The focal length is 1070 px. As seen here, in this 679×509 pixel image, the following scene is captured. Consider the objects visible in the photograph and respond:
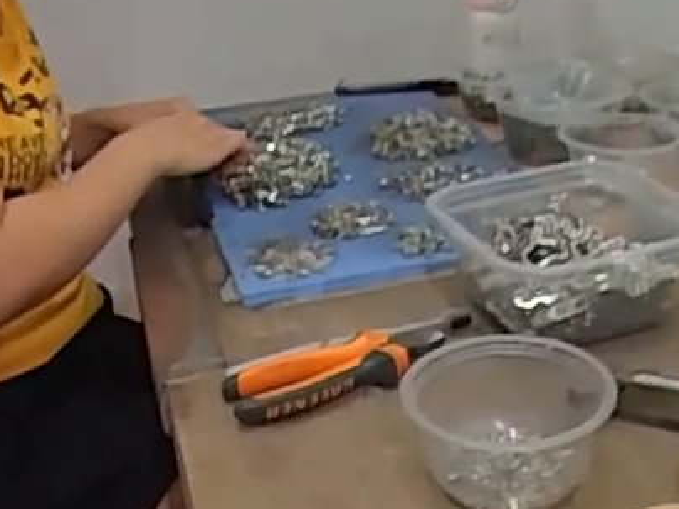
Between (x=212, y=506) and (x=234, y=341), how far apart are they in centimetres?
20.3

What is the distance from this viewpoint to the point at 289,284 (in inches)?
33.15

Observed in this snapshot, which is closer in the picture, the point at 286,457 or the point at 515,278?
the point at 286,457

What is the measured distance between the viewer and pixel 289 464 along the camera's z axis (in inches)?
25.04

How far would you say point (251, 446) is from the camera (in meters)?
0.658

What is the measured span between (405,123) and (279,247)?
0.294 m

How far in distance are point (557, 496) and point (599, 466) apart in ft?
0.121

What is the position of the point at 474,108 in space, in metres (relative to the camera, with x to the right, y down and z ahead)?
(0.148, -0.160, 1.163)

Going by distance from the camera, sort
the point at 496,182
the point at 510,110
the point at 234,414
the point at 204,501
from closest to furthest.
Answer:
the point at 204,501, the point at 234,414, the point at 496,182, the point at 510,110

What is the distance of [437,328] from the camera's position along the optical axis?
0.761 metres

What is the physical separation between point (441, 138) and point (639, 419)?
51.6 centimetres

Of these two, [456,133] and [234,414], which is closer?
[234,414]

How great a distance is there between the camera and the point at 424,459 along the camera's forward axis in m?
0.611

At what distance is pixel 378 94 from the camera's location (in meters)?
1.291

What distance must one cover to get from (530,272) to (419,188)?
26.8 centimetres

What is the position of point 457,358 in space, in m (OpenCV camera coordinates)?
(0.071, 0.062, 0.633)

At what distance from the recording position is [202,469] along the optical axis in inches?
25.39

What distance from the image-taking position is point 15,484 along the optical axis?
93.3 centimetres

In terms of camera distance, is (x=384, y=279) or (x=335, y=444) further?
(x=384, y=279)

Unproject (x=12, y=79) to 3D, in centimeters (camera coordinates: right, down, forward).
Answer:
(-28.1, -15.1, 93.4)

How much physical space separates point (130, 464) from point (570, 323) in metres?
0.421

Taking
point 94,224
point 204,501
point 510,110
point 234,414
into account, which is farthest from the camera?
point 510,110

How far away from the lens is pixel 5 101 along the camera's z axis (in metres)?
0.909
